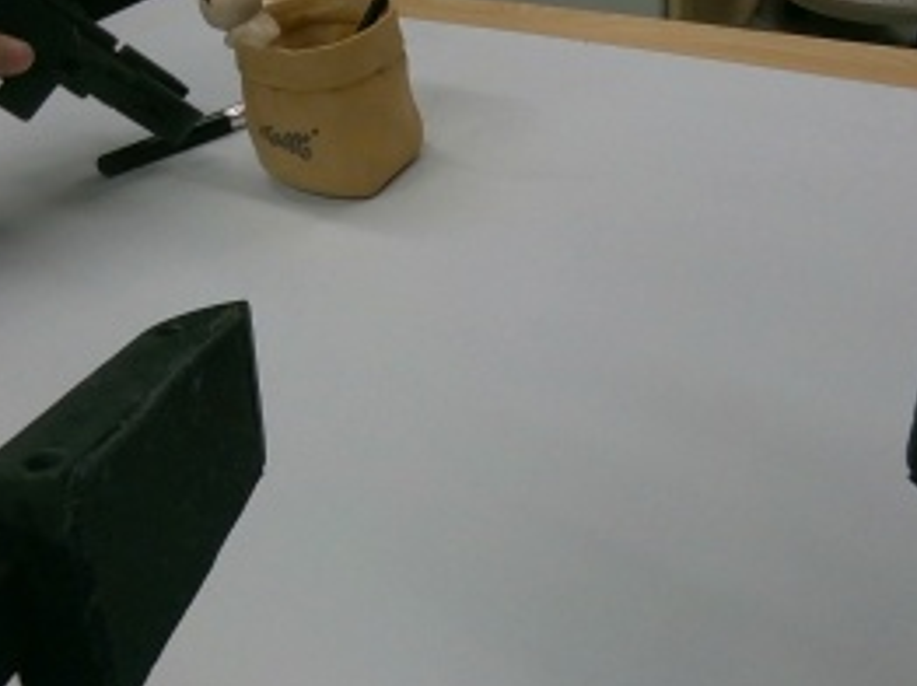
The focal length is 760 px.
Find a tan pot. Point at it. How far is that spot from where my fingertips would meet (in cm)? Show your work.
Where the fingertips would meet: at (577, 329), depth ≈ 11.2 cm
Tan pot: at (323, 85), depth ≈ 32.8 cm
Ahead = object depth - fingertip depth = 32.8 - 11.2 = 21.6 cm
Right of the fingertips ≈ -9.2 cm
Down from the fingertips ≈ -9.2 cm
Distance = sqrt(ahead^2 + right^2 + down^2) = sqrt(21.6^2 + (-9.2)^2 + (-9.2)^2) = 25.2 cm
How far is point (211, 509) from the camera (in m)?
0.082
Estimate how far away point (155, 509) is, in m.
0.071
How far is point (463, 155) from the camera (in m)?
0.388
